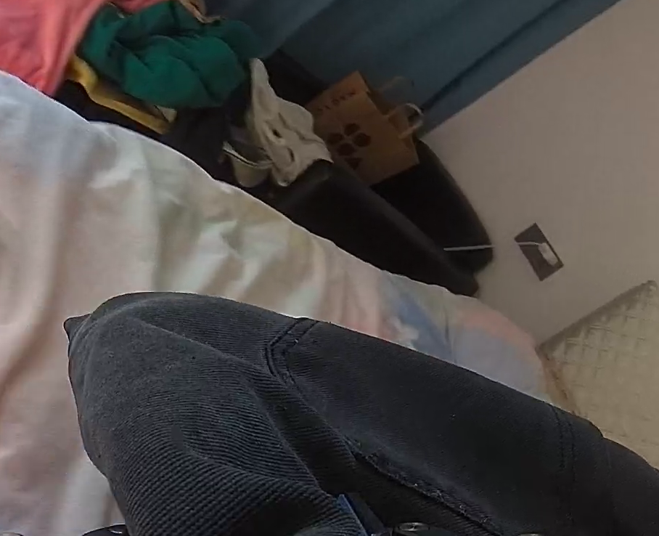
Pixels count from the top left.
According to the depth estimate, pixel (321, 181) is 1.1 m from the camera.
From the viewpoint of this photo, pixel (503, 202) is 1.7 m away.
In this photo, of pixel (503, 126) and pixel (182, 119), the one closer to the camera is pixel (182, 119).
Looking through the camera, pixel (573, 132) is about 1.6 m away.
